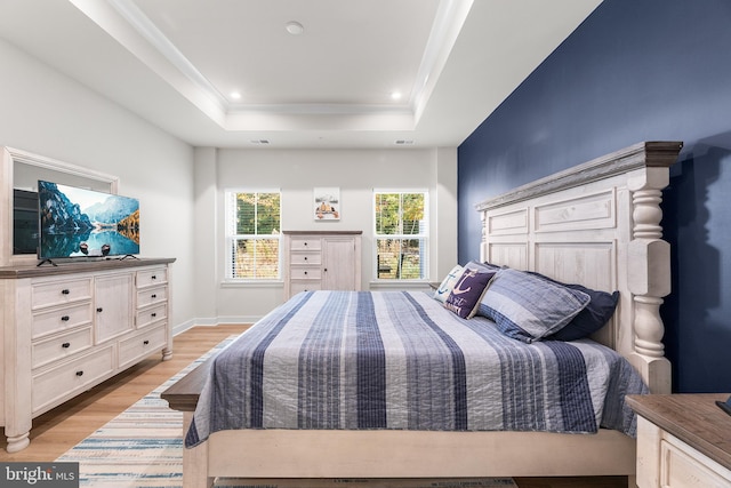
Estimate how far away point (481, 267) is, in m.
2.730
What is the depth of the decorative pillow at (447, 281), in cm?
264.6
